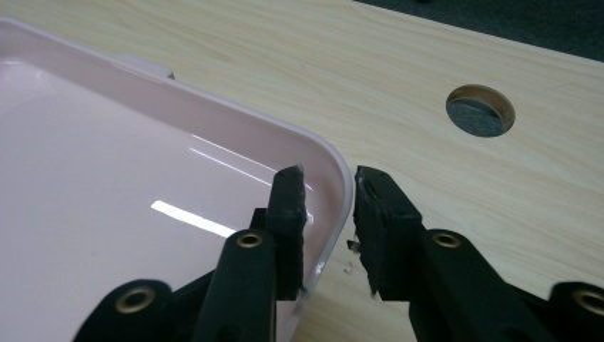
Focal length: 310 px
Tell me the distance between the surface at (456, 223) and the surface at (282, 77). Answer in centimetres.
17.3 cm.
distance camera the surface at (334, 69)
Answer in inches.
10.3 in.
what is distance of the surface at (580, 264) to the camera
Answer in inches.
7.2 in.
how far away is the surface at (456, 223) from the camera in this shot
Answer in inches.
7.8 in.
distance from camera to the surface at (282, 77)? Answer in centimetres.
26.2 cm.
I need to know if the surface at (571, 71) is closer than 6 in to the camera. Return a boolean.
False
